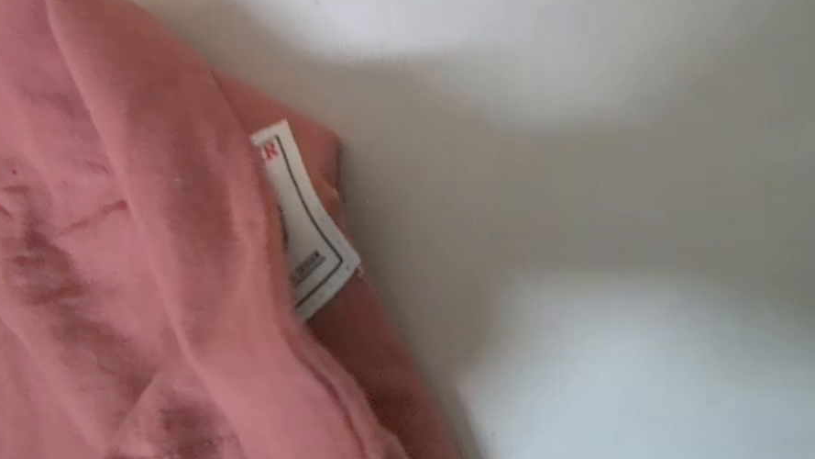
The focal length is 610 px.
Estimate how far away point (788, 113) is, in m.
0.104
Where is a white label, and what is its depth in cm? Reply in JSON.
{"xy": [313, 234], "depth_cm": 13.6}
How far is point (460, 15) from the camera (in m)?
0.135
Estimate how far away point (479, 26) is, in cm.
13.3
